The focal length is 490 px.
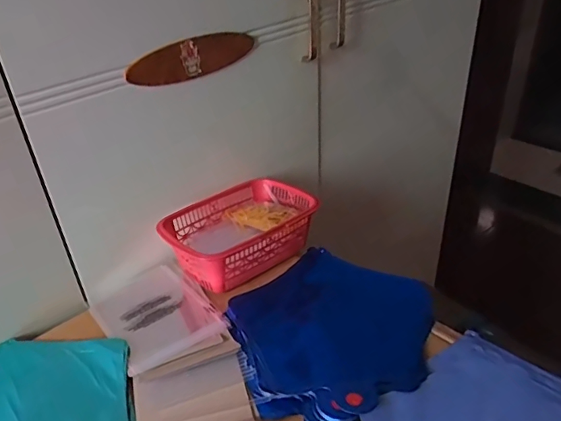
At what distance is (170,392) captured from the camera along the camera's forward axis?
0.513 m

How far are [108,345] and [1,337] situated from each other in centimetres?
15.8

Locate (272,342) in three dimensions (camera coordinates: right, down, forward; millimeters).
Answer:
(-11, 155, 568)

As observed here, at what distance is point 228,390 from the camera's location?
515mm

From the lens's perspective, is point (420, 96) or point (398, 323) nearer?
point (398, 323)

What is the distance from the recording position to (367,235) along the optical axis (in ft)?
4.804

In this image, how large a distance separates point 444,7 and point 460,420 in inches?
35.58

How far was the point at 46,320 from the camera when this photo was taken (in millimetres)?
633

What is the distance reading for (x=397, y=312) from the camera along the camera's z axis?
0.603 metres

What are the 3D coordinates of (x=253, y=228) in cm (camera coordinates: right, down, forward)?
(-4.1, 2.7, 72.2)

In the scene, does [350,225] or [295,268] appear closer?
[295,268]

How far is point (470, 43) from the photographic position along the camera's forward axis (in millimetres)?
1111

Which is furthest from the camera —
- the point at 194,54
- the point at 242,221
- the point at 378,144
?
the point at 378,144

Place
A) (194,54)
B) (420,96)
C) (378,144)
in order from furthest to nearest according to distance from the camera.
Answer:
(378,144) > (420,96) > (194,54)

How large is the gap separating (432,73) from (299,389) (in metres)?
0.895

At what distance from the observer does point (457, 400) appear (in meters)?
0.490

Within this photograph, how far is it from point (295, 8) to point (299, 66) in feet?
0.282

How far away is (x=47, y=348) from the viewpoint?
1.894ft

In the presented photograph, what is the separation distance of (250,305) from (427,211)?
2.816ft

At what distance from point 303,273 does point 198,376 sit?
0.732 ft

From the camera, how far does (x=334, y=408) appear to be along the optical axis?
47.9 cm

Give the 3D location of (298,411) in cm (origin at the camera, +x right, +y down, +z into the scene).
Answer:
(1.7, 20.5, 49.1)
